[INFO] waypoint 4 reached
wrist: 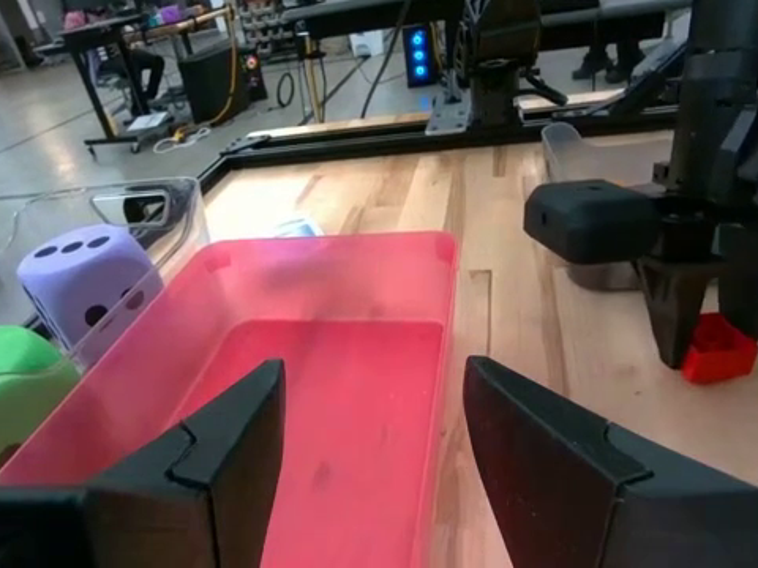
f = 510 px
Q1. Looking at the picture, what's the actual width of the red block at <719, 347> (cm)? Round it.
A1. 3 cm

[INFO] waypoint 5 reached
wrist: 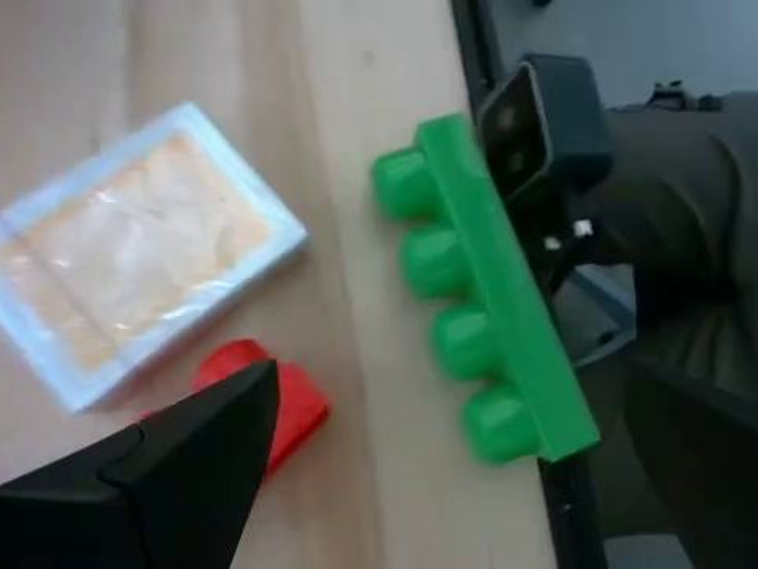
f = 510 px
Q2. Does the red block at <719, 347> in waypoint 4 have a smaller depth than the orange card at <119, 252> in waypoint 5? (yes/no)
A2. no

